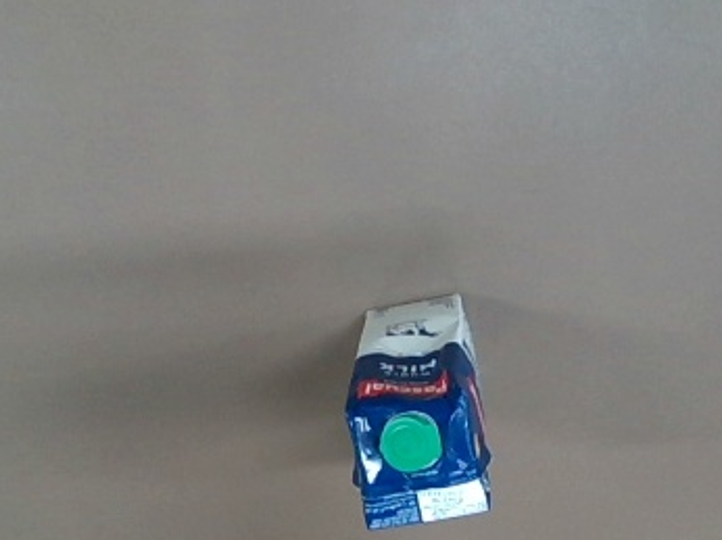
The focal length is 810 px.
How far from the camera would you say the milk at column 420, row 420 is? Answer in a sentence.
The image puts the milk at column 420, row 420 at a depth of 17.2 inches.
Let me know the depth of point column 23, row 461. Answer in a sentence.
The depth of point column 23, row 461 is 26.8 inches.
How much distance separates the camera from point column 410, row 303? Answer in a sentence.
The distance from the camera to point column 410, row 303 comes out to 24.7 inches.
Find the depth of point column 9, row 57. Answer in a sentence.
From the viewpoint of this photo, point column 9, row 57 is 24.3 inches away.
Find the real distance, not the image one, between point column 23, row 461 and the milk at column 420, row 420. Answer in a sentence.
The distance of point column 23, row 461 from the milk at column 420, row 420 is about 16.0 inches.
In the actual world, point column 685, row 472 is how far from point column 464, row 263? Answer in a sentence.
The Euclidean distance from point column 685, row 472 to point column 464, row 263 measures 9.8 inches.
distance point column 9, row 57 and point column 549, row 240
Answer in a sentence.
The segment joining point column 9, row 57 and point column 549, row 240 has a length of 16.9 inches.
